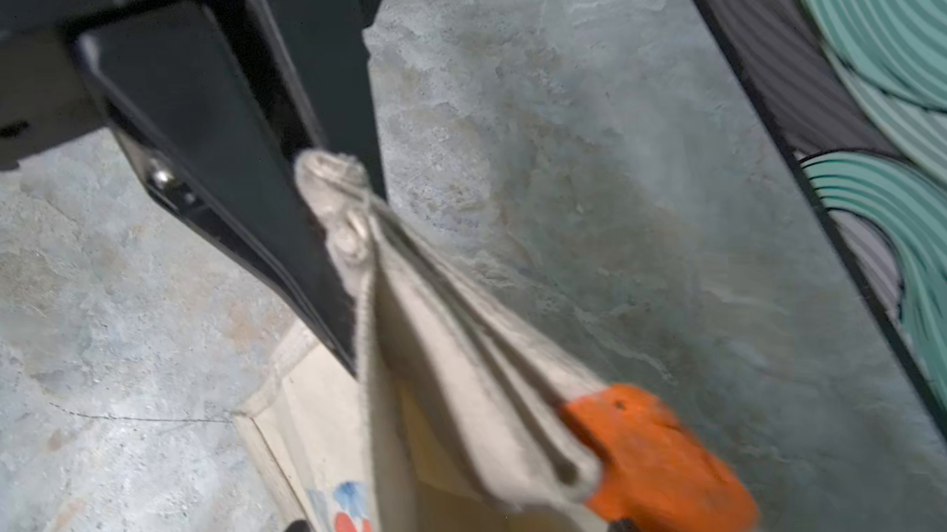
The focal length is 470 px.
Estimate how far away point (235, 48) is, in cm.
9.2
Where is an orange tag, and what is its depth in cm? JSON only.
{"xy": [667, 486], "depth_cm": 8.4}
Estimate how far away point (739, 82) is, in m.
0.479
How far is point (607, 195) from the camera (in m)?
0.414
